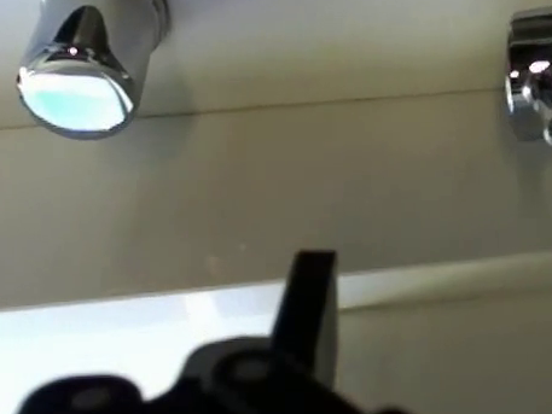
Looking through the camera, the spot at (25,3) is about 35.8cm away.
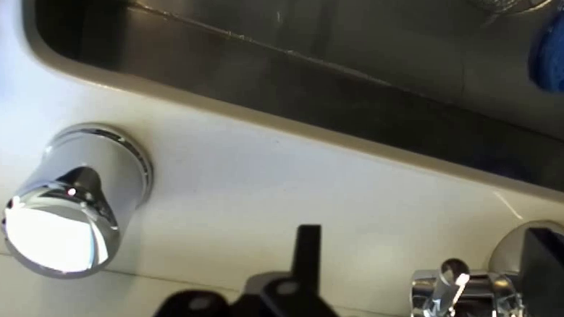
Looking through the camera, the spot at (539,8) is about 41.7cm away.
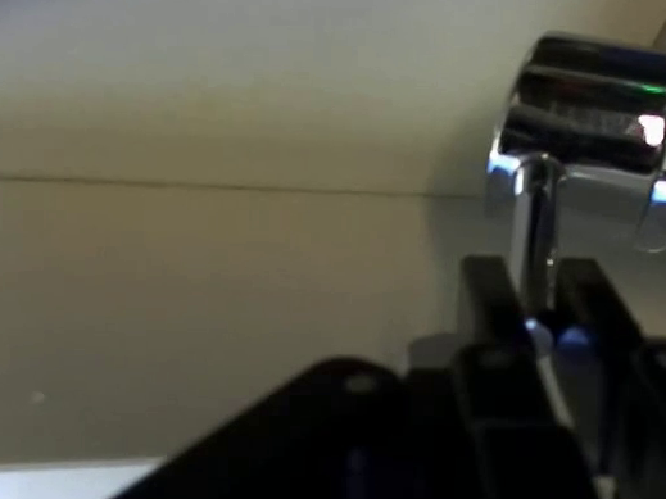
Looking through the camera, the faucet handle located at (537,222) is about 20.1cm away.
